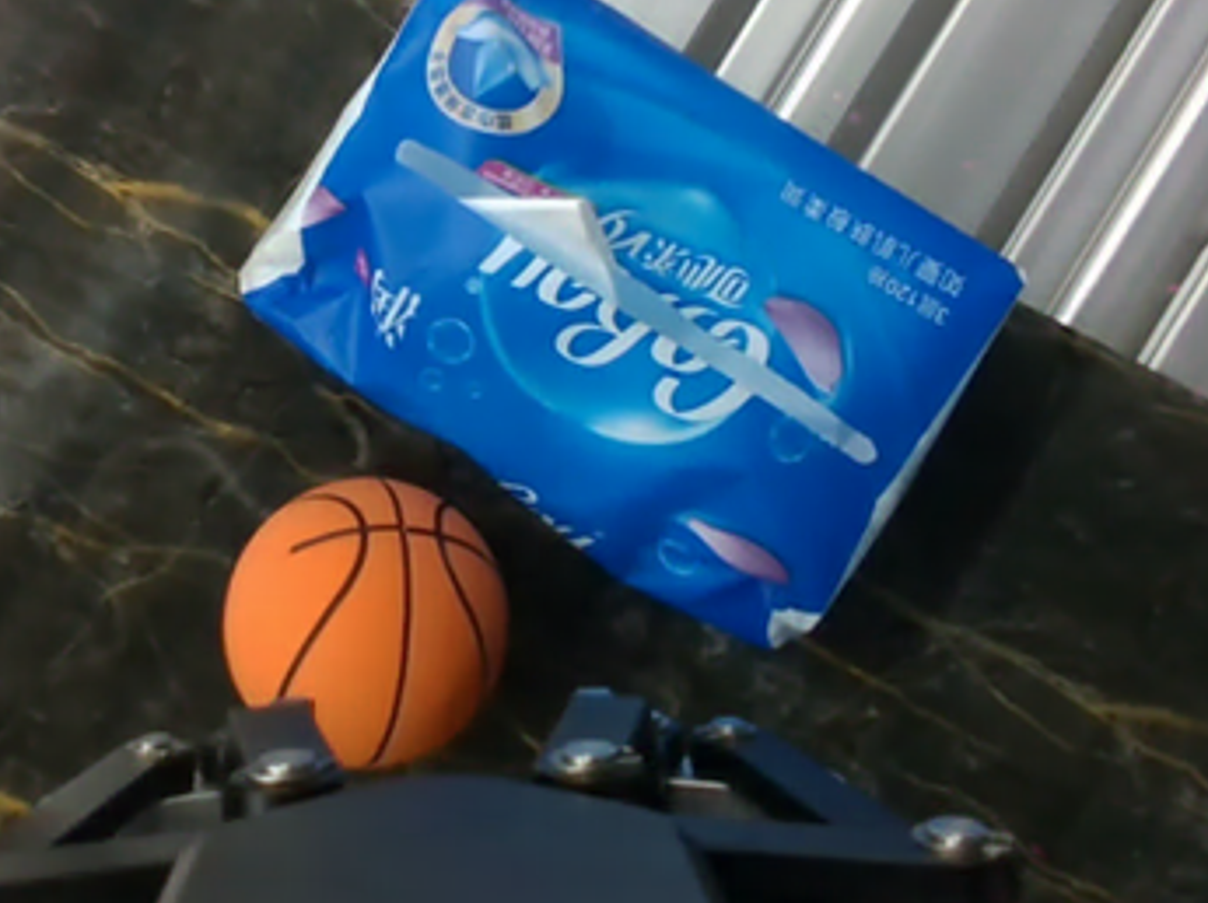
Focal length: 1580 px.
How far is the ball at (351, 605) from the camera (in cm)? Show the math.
Physical size ~ 5.8 cm
Edge pixels: (249, 541), (489, 692)
Size in pixels = sqrt((489 - 249)**2 + (692 - 541)**2) = 284 px
Distance from the camera = focal length * physical size / size in pixels = 1580 * 5.8 / 284 = 32.3 cm
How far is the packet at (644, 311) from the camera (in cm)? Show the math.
Physical size ~ 13.7 cm
Edge pixels: (345, 120), (908, 480)
Size in pixels = sqrt((908 - 345)**2 + (480 - 120)**2) = 668 px
Distance from the camera = focal length * physical size / size in pixels = 1580 * 13.7 / 668 = 32.4 cm
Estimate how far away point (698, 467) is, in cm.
31.7
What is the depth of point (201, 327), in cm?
37.2
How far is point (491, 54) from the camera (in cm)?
32.2
